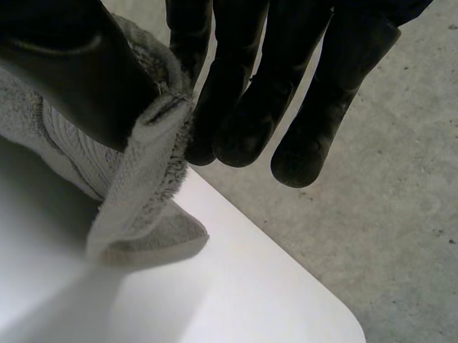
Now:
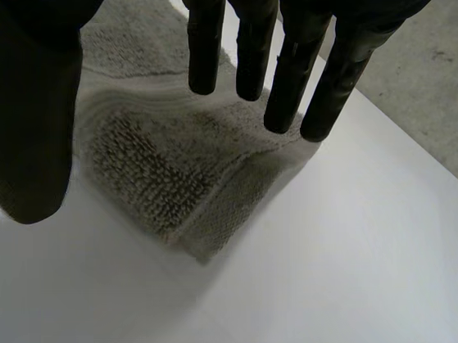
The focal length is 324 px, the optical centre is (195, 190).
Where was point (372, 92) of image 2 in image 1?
[258, 219]
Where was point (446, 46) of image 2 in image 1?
[306, 188]
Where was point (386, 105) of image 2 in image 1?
[270, 230]
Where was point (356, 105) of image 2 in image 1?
[244, 233]
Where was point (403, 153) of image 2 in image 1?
[285, 276]
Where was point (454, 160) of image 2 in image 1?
[327, 278]
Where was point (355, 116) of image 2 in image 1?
[243, 246]
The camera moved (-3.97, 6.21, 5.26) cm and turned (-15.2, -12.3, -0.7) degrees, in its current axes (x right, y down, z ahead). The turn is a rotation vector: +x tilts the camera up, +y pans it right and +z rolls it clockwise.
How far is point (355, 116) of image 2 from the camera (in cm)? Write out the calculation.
In image 1: (243, 246)
Lens distortion: small
With the camera's turn undone = (243, 246) rotated by (15.2, 12.3, 0.7) degrees = (317, 161)
Shift in y = 161 − 116 = 45 px
Pixels from centre = 161 − 190 = -29 px
Depth = (focal length × move down − pixels from centre × move ahead) ÷ shift = (324 × 6.21 − (-29) × 5.26) ÷ 45 = (2012.04 − (-152.54)) ÷ 45 = 2164.58 ÷ 45 = 48.1 cm
